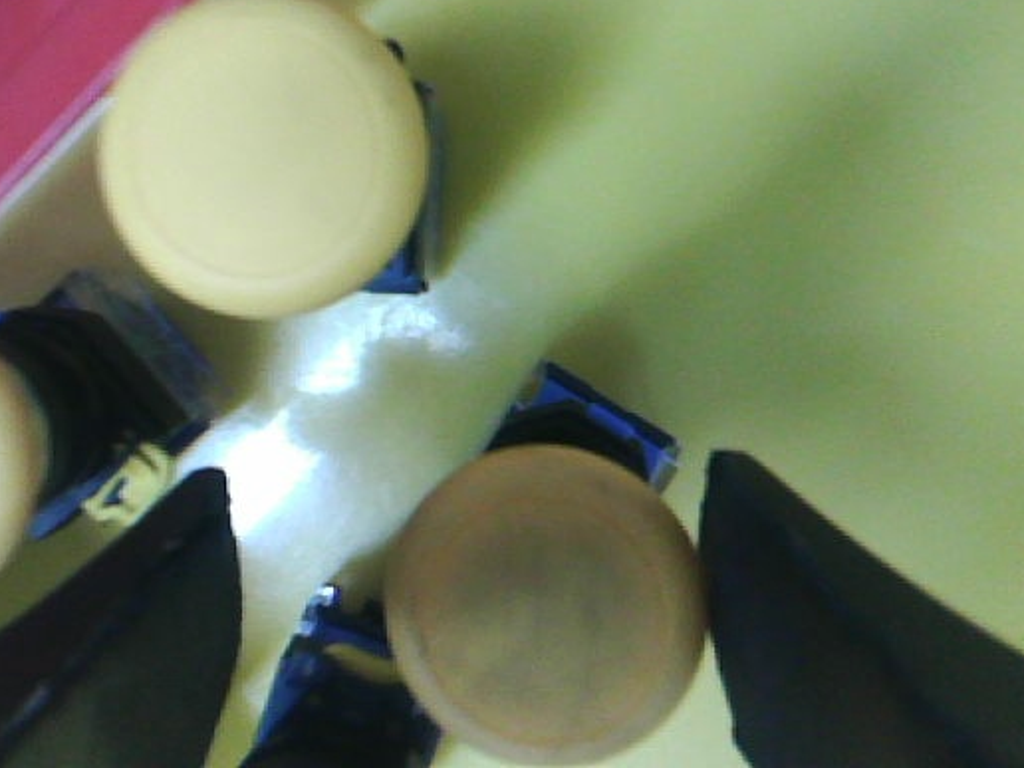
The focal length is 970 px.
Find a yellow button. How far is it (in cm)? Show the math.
Pixel: (262, 151)
Opposite edges: (100, 154), (427, 154)
Apparent span = 427 - 100 = 327 px
Actual span ≈ 3.9 cm
Depth = focal length × actual span / apparent span = 970 × 3.9 / 327 = 11.6 cm
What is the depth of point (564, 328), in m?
0.189
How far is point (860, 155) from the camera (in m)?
0.184
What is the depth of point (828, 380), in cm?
18.5
